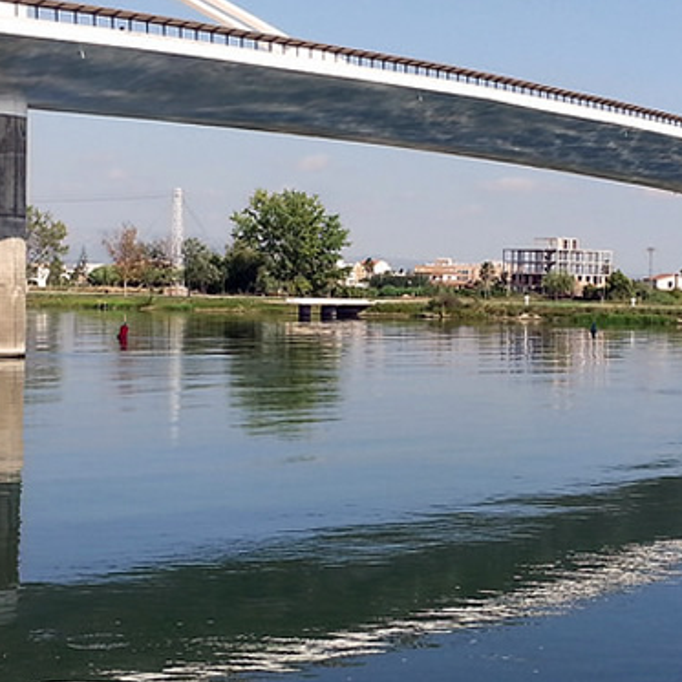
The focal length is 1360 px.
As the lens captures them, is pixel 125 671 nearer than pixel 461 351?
Yes

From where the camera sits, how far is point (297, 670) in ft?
39.2

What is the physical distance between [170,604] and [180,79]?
143 ft

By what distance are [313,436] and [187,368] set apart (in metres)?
22.0

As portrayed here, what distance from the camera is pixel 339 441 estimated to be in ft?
96.5

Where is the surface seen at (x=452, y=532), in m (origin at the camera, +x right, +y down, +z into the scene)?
(1.51, 2.64, 18.97)

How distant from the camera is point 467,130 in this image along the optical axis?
7369 cm

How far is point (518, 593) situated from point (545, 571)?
1310 mm

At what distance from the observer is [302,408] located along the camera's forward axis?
36.9m

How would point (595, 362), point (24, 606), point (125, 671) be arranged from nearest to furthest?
point (125, 671) → point (24, 606) → point (595, 362)

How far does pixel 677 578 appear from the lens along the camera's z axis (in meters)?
16.6

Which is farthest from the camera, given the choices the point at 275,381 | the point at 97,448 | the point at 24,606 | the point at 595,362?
the point at 595,362

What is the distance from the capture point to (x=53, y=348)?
65.3 metres

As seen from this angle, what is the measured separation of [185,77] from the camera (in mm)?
54886

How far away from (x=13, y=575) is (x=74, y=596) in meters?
1.34

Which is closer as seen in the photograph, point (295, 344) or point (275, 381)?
point (275, 381)

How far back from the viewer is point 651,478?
2550cm

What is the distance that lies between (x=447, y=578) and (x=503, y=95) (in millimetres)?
52150

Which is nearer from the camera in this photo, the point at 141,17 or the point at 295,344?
the point at 141,17

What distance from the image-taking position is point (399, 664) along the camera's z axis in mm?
12313

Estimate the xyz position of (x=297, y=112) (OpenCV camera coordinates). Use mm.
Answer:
(-2144, -11012, 65502)

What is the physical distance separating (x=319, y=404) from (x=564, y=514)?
17781 millimetres

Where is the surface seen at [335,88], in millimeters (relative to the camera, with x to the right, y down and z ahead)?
(-278, -11046, 59709)
